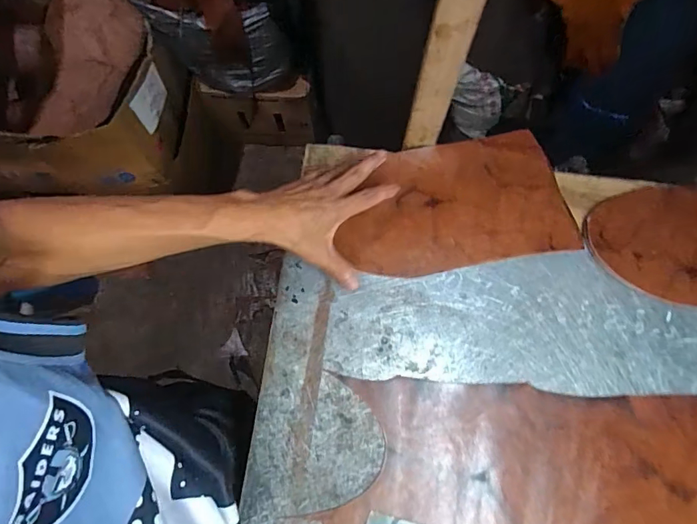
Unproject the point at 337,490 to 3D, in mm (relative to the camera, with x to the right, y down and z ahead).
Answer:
(-11, 231, 448)

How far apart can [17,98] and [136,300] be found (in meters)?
0.631

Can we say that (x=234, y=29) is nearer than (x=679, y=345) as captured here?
No

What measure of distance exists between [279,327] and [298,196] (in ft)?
0.477

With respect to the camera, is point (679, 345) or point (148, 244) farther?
point (679, 345)

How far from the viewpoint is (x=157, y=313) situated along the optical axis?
139.8 cm

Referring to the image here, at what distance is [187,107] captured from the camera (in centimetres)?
132.4

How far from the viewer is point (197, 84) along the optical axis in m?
1.287

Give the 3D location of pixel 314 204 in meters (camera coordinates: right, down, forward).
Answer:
(-0.036, -0.060, 0.459)

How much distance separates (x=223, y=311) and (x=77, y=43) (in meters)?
0.839

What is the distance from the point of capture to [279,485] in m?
0.446

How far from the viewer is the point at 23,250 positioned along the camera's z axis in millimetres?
351

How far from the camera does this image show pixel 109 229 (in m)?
0.375

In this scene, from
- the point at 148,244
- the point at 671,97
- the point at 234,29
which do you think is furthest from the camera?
the point at 671,97

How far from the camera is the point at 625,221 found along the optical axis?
0.545 meters

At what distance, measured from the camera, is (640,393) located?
1.609ft

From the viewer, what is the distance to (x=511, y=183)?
0.548 meters

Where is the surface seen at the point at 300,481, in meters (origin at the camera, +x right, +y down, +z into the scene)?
(-0.049, 0.222, 0.449)

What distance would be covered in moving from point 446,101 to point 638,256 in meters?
0.298

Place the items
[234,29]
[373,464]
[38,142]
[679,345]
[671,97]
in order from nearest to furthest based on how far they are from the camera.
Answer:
[373,464] → [679,345] → [38,142] → [234,29] → [671,97]

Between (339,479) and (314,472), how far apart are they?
27mm

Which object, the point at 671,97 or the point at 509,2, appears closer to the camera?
the point at 509,2

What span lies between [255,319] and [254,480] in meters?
0.974
